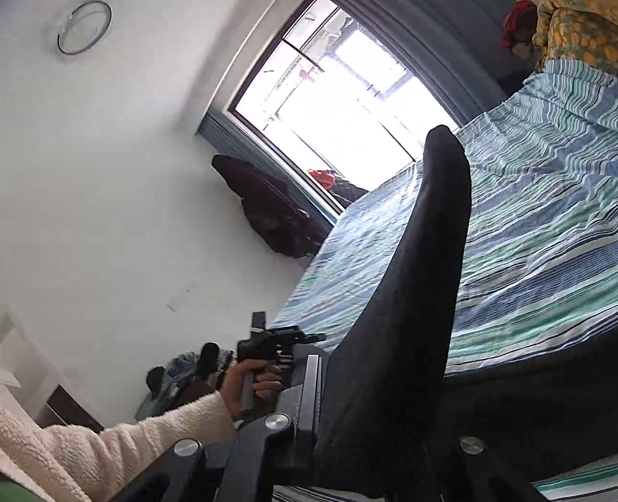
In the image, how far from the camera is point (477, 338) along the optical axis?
364 mm

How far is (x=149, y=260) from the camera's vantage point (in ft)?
7.214

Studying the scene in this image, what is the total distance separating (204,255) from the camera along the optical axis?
2.536 m

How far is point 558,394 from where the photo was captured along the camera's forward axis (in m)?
0.180

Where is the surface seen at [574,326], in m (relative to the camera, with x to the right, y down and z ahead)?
(0.308, 0.076, 0.226)

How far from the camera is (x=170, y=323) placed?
2.079m

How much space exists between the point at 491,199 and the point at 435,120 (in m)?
2.030

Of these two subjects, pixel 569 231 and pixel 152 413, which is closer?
pixel 569 231

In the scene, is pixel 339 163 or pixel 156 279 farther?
pixel 339 163

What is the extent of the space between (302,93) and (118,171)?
2053 mm

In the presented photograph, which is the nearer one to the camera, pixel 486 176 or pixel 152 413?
pixel 486 176

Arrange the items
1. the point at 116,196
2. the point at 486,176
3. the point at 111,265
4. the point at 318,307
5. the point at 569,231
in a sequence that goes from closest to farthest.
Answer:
the point at 569,231 → the point at 486,176 → the point at 318,307 → the point at 111,265 → the point at 116,196

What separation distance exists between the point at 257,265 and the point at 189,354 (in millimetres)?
1161

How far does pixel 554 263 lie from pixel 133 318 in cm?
239.3

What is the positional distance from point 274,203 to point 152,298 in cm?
143.2

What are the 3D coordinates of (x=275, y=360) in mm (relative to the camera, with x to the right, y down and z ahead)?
(-63, 196, 499)

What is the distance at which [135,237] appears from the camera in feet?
7.203

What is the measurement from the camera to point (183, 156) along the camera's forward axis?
287.1 centimetres

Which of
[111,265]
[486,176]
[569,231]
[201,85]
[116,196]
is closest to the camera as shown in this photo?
[569,231]

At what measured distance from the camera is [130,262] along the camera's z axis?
208.4 cm

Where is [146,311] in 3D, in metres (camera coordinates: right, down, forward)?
(-1.284, 0.434, 2.001)

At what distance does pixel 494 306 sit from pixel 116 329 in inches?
90.01

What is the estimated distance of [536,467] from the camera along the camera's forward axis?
14.5cm
